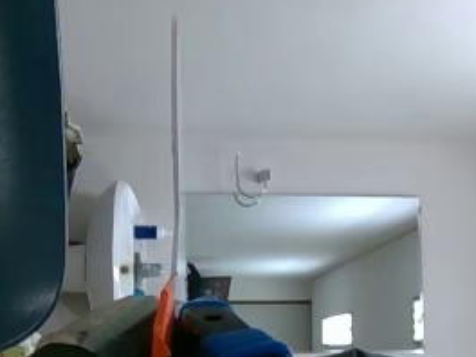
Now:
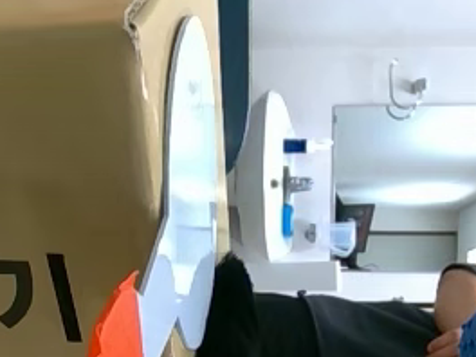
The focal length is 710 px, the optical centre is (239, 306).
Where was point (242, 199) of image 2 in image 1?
[92, 284]
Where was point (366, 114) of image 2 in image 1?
[216, 200]
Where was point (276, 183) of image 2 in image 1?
[127, 269]
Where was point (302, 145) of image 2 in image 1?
[152, 231]
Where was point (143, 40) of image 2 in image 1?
out of view
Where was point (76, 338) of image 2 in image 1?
out of view
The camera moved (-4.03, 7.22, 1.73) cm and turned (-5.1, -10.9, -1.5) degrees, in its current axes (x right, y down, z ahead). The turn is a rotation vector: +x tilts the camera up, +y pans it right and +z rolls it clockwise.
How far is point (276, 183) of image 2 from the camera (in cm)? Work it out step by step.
In image 1: (127, 269)
Lens distortion: small
Without the rotation = (127, 269) rotated by (5.1, 10.9, 1.5) degrees = (265, 205)
Parallax in y = 205 - 183 = 22 px
Pixels from centre = 205 - 306 = -101 px
Depth = (focal length · move down - pixels from centre · move ahead) / parallax = (710 · 7.22 - (-101) · 1.73) / 22 = (5126.2 - (-174.73)) / 22 = 5300.93 / 22 = 241.0 cm
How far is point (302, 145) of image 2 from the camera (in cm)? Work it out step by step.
In image 1: (152, 231)
Lens distortion: small
Without the rotation = (152, 231) rotated by (5.1, 10.9, 1.5) degrees = (290, 166)
Parallax in y = 166 - 145 = 21 px
Pixels from centre = 166 - 306 = -140 px
Depth = (focal length · move down - pixels from centre · move ahead) / parallax = (710 · 7.22 - (-140) · 1.73) / 21 = (5126.2 - (-242.2)) / 21 = 5368.4 / 21 = 255.6 cm
